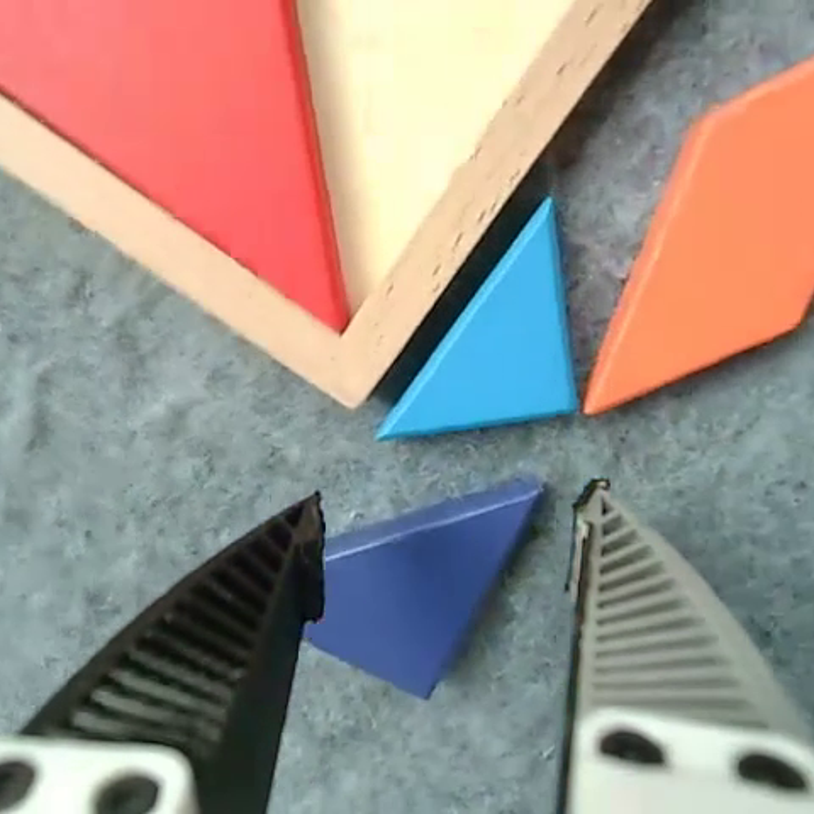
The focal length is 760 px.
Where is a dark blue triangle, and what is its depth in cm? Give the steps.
Pixel: (421, 585)
Endpoints: (364, 526), (487, 597)
Apparent size = sqrt((487 - 364)^2 + (597 - 526)^2) = 142 px
Physical size: about 2.5 cm
Depth = focal length * physical size / apparent size = 760 * 2.5 / 142 = 13.4 cm
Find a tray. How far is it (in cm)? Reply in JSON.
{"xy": [165, 250], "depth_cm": 12.8}
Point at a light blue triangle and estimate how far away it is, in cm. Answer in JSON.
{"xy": [502, 348], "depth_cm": 12.5}
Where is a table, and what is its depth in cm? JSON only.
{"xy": [12, 511], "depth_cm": 15.6}
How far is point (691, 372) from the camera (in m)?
0.122
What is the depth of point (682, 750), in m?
0.072
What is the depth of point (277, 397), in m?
0.142
